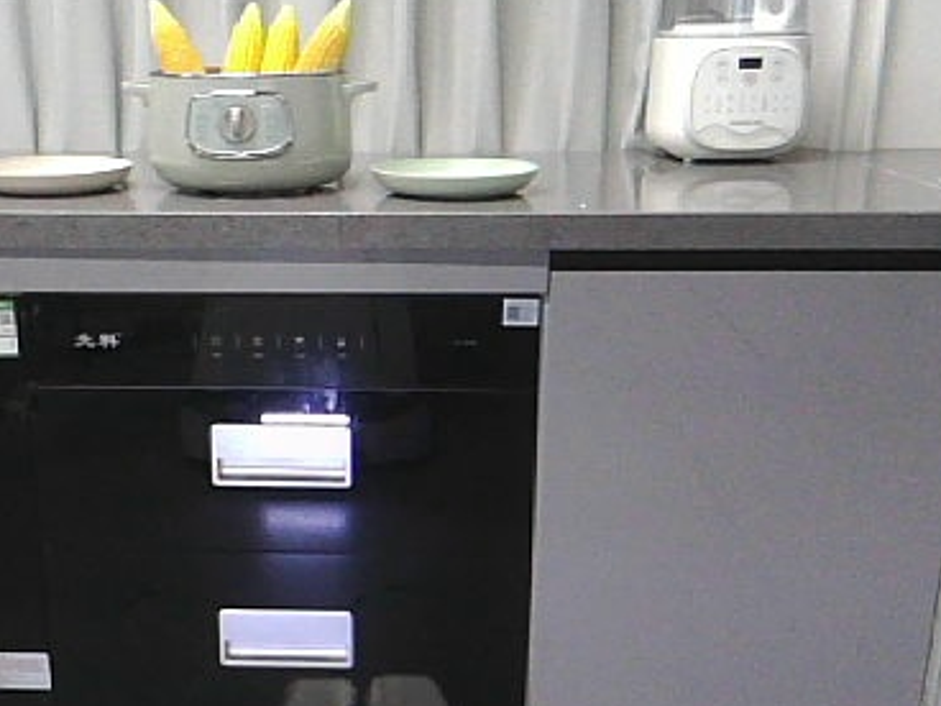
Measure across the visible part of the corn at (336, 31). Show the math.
Real size ≈ 8.7 cm
Edges: (314, 69), (352, 6)
Size in the image = √((352 - 314)² + (69 - 6)²) = 74 px
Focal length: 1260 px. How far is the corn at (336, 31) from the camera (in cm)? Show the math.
Distance = focal length · real size / size in the image = 1260 · 8.7 / 74 = 148.1 cm
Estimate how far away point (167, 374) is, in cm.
143.5
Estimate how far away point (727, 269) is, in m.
1.351
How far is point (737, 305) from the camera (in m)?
1.363
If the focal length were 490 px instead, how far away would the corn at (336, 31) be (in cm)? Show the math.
Distance = focal length · real size / size in the image = 490 · 8.7 / 74 = 57.6 cm
